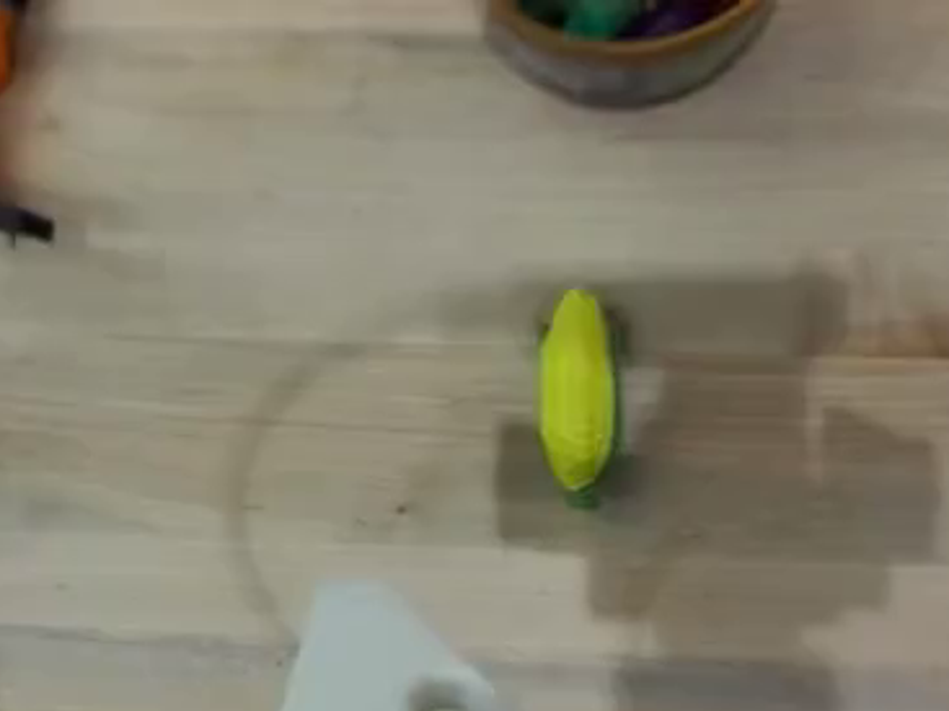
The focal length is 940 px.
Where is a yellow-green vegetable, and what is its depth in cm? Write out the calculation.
Pixel: (575, 389)
Endpoints: (579, 290), (579, 505)
Apparent size = 505 - 290 = 215 px
Physical size ≈ 9.1 cm
Distance from the camera = focal length · physical size / apparent size = 940 · 9.1 / 215 = 39.8 cm
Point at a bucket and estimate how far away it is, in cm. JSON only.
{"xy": [627, 53], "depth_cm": 31.8}
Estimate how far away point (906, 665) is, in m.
0.422
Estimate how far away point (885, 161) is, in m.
0.409
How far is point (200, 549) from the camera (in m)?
0.438
